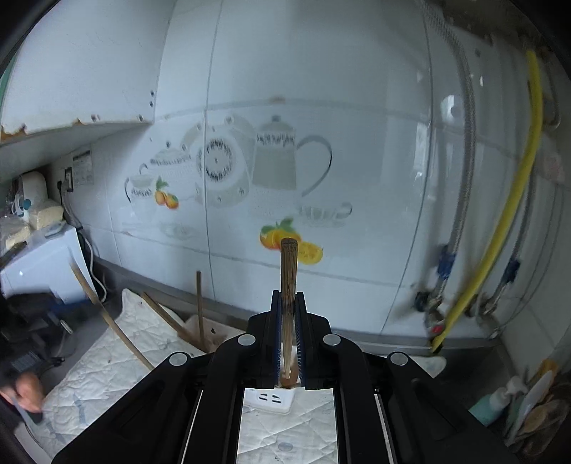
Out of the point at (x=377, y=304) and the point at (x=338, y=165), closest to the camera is the point at (x=338, y=165).
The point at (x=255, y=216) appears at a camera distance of 33 centimeters.
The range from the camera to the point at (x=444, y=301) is 30 centimeters.
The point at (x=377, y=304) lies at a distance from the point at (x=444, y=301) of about 13 centimeters.
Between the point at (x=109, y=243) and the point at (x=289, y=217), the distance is 53 centimeters.
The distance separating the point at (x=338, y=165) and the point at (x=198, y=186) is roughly 22 centimeters.
